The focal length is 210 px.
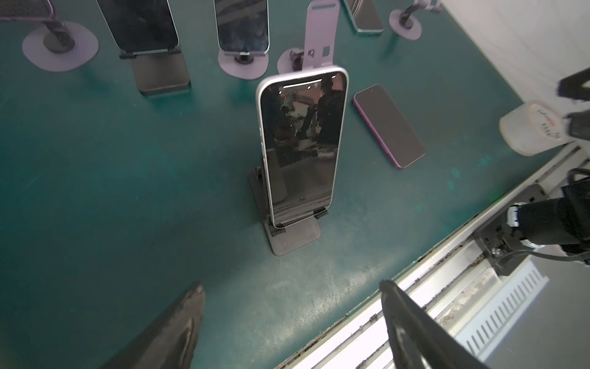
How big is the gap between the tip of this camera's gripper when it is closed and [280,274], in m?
0.18

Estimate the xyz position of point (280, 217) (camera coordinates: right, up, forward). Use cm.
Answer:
(-1.1, -4.0, 21.7)

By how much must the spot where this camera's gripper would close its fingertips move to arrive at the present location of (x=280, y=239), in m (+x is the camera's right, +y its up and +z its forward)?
(-0.013, -0.024, 0.174)

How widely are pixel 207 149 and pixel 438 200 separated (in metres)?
0.37

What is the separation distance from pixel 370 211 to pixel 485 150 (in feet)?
0.95

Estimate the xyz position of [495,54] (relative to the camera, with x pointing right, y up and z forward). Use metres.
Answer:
(0.520, 0.291, 0.527)

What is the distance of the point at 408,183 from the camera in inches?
13.45

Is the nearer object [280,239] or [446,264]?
[280,239]

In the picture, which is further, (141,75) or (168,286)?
(141,75)

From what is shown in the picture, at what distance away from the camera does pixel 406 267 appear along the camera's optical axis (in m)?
0.30

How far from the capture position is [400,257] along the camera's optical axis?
11.77 inches

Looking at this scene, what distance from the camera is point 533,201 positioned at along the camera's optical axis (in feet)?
1.22

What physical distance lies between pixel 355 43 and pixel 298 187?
1.206ft

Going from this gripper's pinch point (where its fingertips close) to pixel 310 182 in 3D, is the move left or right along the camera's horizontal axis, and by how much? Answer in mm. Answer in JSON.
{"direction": "right", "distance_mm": 20}

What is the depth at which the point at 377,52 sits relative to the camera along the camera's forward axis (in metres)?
0.43

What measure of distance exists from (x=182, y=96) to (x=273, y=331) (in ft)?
1.05

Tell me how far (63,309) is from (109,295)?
0.128ft

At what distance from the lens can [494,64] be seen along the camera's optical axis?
1.757 ft

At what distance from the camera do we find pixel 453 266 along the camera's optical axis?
31.2 centimetres

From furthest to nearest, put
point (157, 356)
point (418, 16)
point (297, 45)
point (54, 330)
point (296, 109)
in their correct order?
point (418, 16)
point (297, 45)
point (54, 330)
point (296, 109)
point (157, 356)

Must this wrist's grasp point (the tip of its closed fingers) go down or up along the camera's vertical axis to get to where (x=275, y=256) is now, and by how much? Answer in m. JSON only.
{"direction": "down", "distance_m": 0.044}

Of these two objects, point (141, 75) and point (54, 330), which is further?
point (141, 75)

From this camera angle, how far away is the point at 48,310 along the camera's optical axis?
207mm

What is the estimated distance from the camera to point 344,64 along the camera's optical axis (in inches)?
15.74

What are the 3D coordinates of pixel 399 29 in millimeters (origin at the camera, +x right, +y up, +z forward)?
(245, 311, 466)

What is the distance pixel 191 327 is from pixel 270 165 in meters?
0.11

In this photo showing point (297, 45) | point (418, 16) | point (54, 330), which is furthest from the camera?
point (418, 16)
